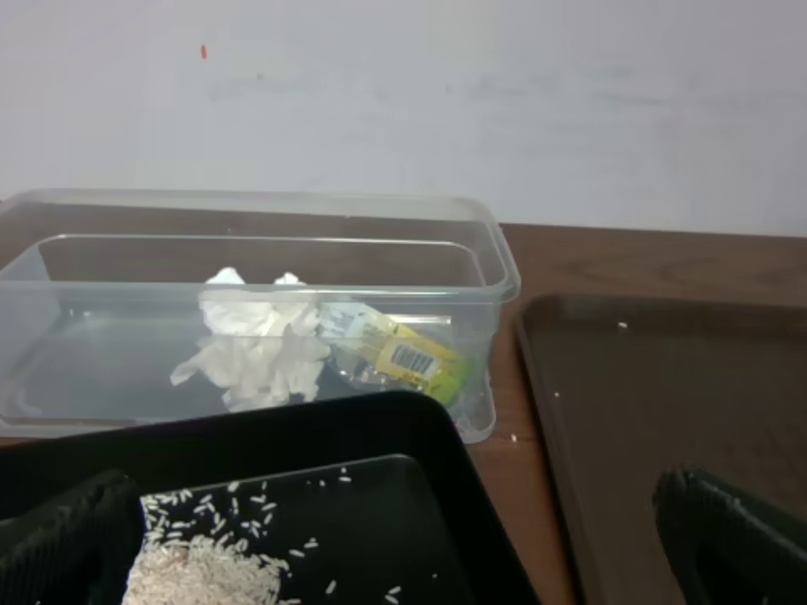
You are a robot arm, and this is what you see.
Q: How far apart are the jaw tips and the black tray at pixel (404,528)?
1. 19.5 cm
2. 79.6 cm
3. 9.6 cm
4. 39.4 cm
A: 1
